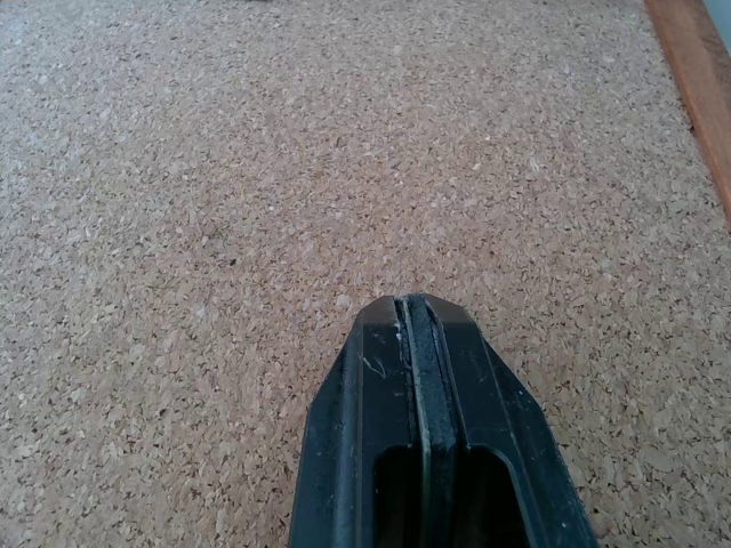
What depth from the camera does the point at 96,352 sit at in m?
0.10

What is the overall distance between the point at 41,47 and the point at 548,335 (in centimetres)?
20.5

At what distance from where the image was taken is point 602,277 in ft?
0.36

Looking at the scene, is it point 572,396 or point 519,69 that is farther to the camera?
point 519,69

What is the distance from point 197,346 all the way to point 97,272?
0.04m

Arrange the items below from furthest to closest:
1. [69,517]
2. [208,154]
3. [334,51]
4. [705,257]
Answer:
1. [334,51]
2. [208,154]
3. [705,257]
4. [69,517]

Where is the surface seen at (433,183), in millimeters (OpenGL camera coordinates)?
(19, 26, -128)

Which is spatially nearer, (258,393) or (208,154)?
(258,393)

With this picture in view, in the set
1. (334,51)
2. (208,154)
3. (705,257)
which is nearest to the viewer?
(705,257)

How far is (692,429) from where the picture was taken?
9.2 centimetres

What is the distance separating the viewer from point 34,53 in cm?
16.7

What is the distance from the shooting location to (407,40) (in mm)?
162

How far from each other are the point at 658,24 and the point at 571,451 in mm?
156

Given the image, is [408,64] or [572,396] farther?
[408,64]

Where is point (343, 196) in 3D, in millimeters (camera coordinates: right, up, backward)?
(-6, 22, -126)

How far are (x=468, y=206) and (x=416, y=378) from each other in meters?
0.07

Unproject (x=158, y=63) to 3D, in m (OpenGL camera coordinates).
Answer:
(-0.075, 0.077, -0.161)

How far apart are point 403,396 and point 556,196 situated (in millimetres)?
85

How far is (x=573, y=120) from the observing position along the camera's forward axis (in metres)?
0.14

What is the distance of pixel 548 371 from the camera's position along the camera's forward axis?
0.10m

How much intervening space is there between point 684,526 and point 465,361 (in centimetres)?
5.7

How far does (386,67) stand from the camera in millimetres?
154

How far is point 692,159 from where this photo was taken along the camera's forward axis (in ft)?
0.42
